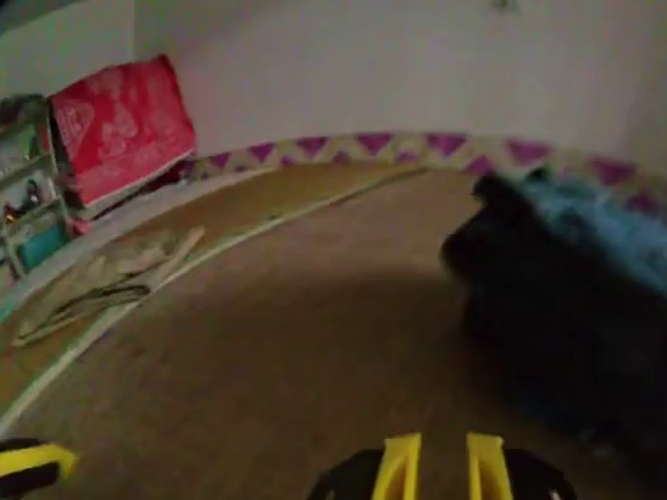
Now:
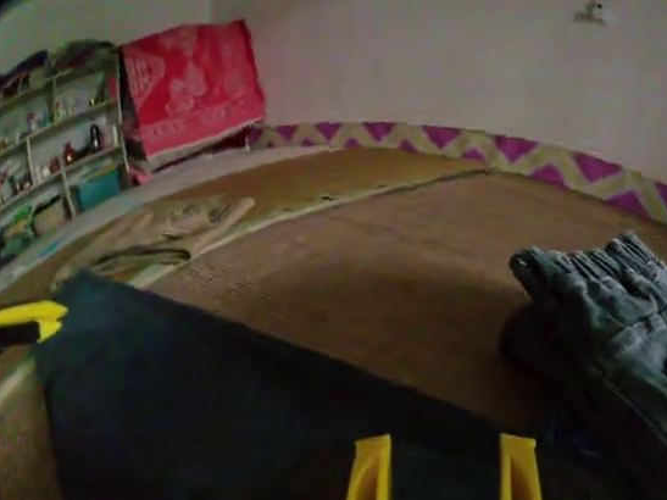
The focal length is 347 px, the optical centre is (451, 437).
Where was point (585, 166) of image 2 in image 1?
[517, 151]
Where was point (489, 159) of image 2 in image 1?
[423, 158]
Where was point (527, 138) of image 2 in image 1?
[457, 132]
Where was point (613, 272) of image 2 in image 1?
moved
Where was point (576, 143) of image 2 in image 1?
[505, 130]
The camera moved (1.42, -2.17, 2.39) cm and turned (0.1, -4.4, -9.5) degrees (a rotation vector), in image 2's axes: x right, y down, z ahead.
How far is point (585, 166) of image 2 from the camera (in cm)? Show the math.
In image 1: (517, 151)
Lens distortion: too large to triangulate
Estimated depth ≈ 119.7 cm
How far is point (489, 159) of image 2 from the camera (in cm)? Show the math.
In image 1: (423, 158)
Lens distortion: too large to triangulate
Estimated depth ≈ 136.4 cm
